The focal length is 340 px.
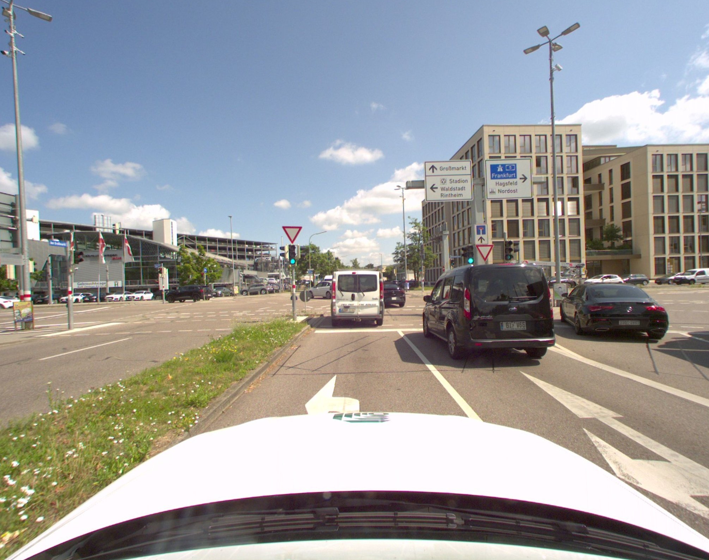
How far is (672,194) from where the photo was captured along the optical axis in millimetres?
58531

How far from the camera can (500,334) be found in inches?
229

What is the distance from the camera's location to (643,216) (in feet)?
196

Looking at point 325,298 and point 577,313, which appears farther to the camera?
point 325,298

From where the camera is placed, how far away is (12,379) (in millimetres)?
5904

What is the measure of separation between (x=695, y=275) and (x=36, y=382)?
5415cm

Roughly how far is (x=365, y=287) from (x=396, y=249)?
4462 centimetres

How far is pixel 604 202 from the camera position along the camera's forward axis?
223ft

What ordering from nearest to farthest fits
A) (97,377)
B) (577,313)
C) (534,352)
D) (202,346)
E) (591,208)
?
(97,377), (534,352), (202,346), (577,313), (591,208)

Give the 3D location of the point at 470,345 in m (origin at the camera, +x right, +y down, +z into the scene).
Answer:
(1.99, 1.11, 5.89)

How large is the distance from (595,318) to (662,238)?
227 feet

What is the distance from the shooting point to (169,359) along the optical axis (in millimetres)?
6352

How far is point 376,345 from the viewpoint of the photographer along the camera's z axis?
26.6ft

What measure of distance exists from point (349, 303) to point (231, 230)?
120 ft

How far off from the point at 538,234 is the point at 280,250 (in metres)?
54.8

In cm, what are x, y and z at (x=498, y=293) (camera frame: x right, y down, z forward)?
(267, 25, 633)

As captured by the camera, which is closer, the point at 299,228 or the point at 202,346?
the point at 202,346

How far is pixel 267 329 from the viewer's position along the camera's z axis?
966 cm

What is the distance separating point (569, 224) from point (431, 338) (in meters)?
60.0

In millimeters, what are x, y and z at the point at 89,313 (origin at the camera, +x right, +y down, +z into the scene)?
(-18777, 2317, 24321)

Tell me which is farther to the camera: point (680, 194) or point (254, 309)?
point (680, 194)

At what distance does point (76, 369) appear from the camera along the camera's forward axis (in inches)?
256

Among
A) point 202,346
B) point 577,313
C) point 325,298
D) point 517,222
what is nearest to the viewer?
point 202,346
